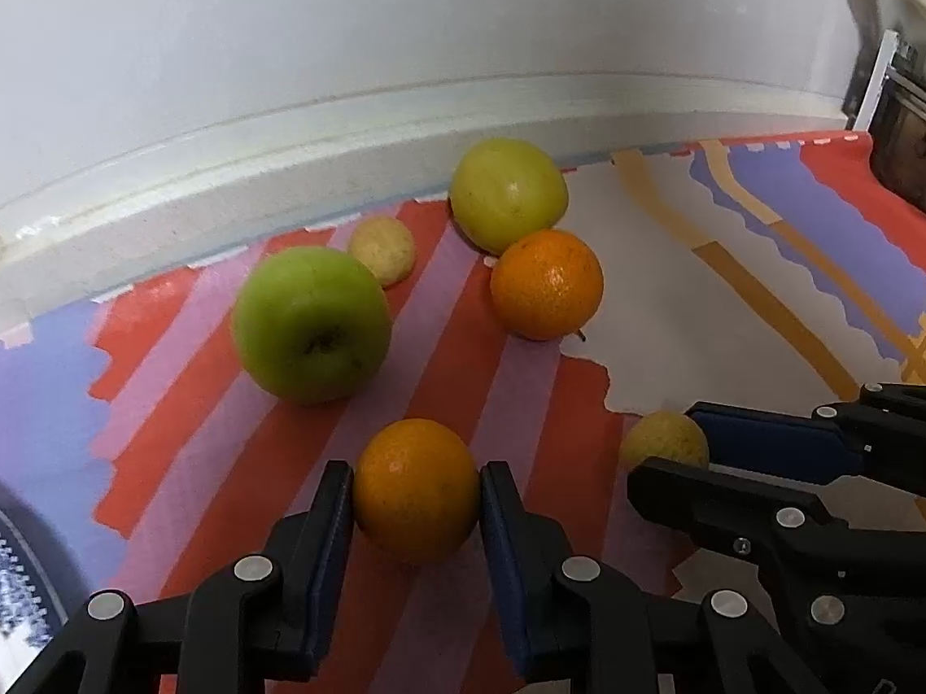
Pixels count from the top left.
how far is the tablecloth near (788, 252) from the larger orange near (546, 282) in real life
A rough figure will do.
192 millimeters
Which of the big yellow-green apple near (508, 195) and the larger orange is at the front, depth-wise?
the larger orange
Say which is nearer to the lens: the green apple near (312, 325) or the tablecloth.
the green apple
